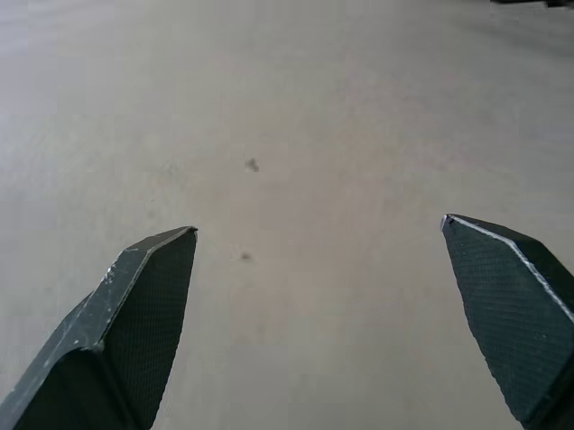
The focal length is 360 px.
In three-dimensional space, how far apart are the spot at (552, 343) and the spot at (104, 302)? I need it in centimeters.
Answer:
8 cm.
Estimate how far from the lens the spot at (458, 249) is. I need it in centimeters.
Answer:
10 cm.
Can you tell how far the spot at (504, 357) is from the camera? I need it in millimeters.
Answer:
73 mm.
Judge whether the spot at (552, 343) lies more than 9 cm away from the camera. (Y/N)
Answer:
N.
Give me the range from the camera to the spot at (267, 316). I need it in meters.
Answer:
0.13 m.
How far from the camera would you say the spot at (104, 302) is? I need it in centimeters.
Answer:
6 cm.
